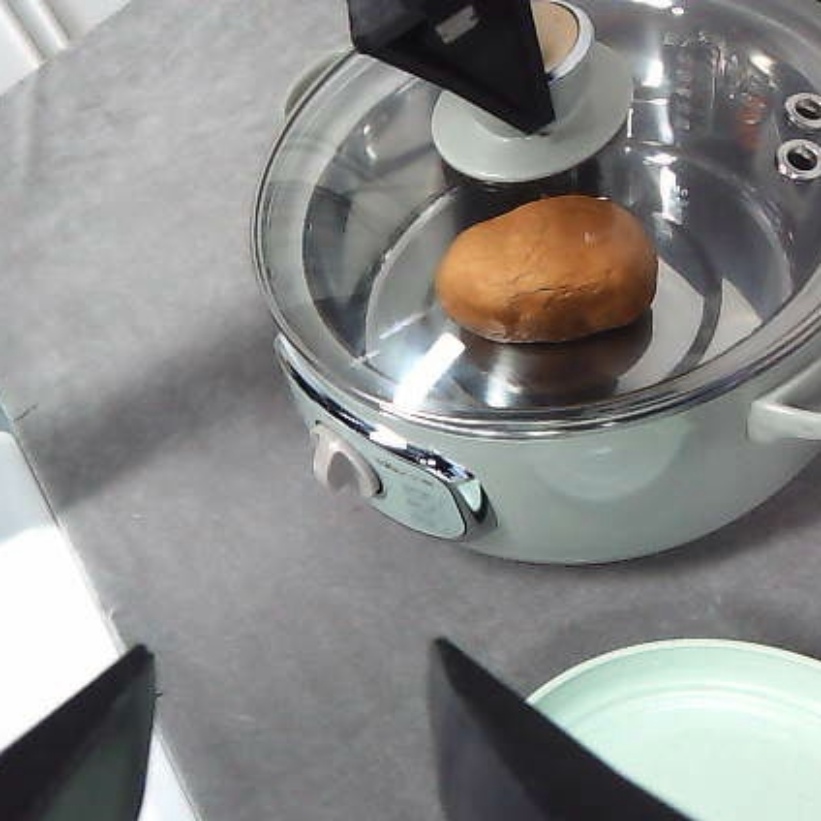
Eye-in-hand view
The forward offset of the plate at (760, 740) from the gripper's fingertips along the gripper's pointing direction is 0.175 m.
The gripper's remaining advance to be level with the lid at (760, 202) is 0.281 m.
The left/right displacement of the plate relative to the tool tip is 0.184 m to the right.
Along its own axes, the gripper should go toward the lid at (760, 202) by 0.200 m to the right and 0.040 m up.
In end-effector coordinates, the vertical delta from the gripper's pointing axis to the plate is 0.153 m down.
